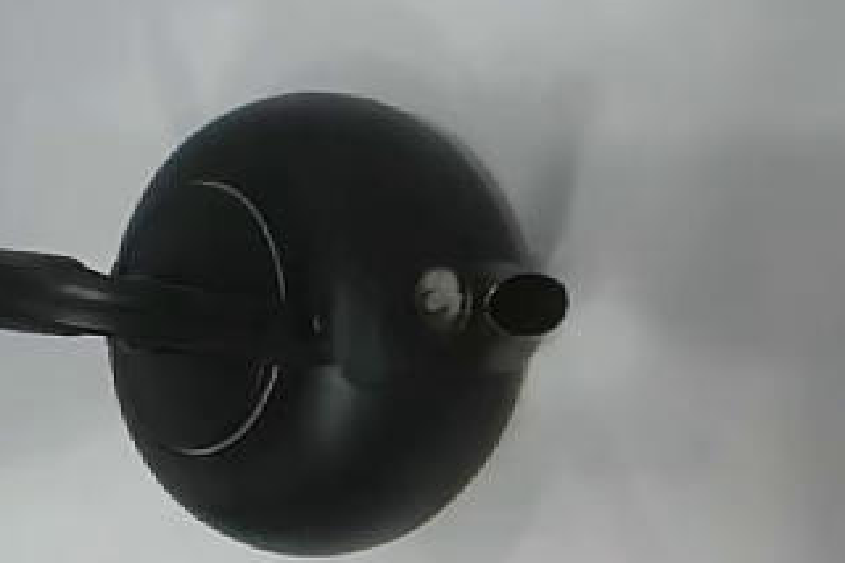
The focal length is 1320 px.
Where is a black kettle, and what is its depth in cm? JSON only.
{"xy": [323, 313], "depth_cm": 31.1}
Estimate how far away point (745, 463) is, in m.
0.331
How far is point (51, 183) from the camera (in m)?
0.540
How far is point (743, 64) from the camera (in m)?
0.335
